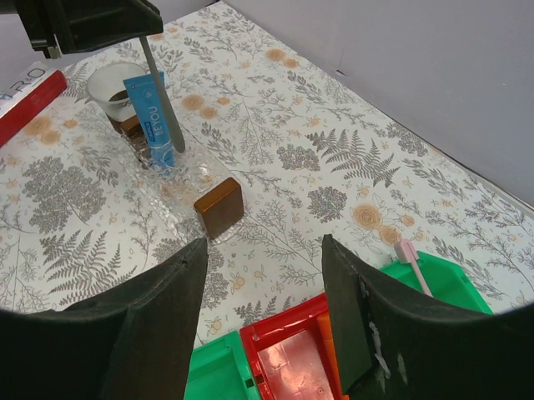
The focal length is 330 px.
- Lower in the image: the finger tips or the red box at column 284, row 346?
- In the image, the red box at column 284, row 346 appears lower than the finger tips.
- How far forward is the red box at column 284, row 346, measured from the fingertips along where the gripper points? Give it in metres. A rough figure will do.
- Estimated 0.03 metres.
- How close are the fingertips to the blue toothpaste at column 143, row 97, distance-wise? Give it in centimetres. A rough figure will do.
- 31 centimetres in a straight line.
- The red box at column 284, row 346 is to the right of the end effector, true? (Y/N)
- Y
